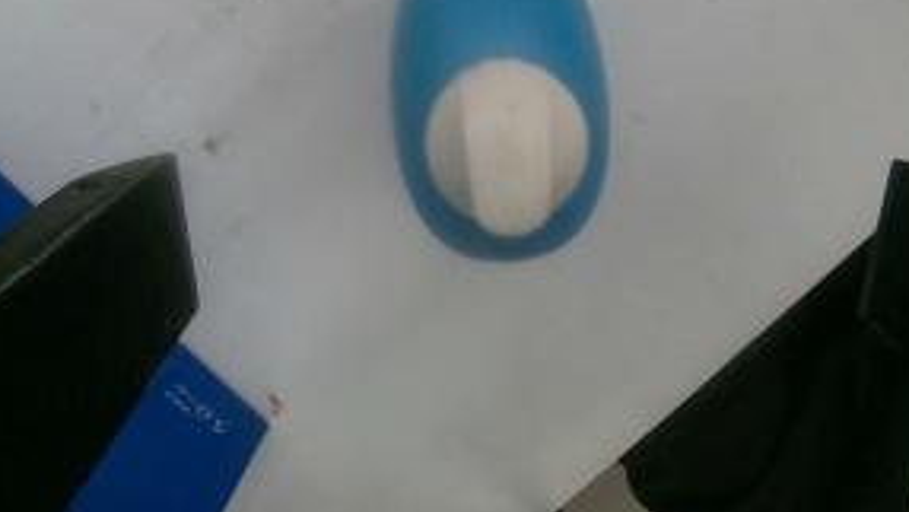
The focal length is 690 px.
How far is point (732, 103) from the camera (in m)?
0.324
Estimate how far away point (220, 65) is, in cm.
32.5
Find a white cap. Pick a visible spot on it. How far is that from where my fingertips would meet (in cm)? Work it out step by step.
Where the fingertips would meet: pixel (516, 202), depth ≈ 11.4 cm
White cap: pixel (506, 131), depth ≈ 13.1 cm
Forward = object depth - fingertip depth = 13.1 - 11.4 = 1.7 cm
Right of the fingertips ≈ 0.0 cm
Down from the fingertips ≈ -1.2 cm
Total distance = √(forward² + right² + down²) = √(1.7² + 0.0² + (-1.2)²) = 2.1 cm
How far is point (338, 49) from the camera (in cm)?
32.3
